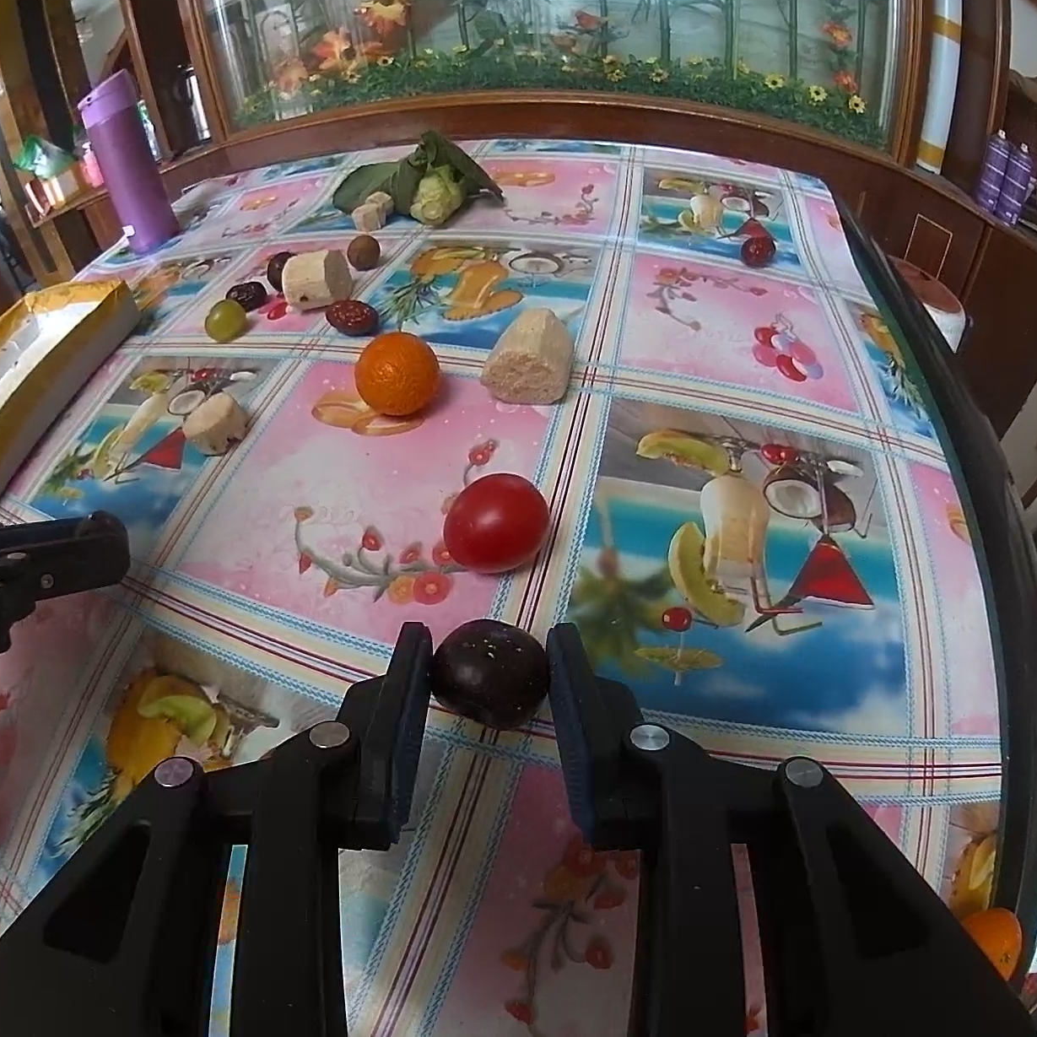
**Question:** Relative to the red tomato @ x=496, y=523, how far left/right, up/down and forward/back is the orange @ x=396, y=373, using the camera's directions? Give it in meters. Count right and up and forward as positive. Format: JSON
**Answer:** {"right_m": -0.037, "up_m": 0.056, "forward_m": 0.046}

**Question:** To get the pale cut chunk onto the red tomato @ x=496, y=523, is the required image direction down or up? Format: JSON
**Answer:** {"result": "down"}

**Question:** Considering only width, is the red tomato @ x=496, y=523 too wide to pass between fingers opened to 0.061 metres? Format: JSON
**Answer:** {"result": false}

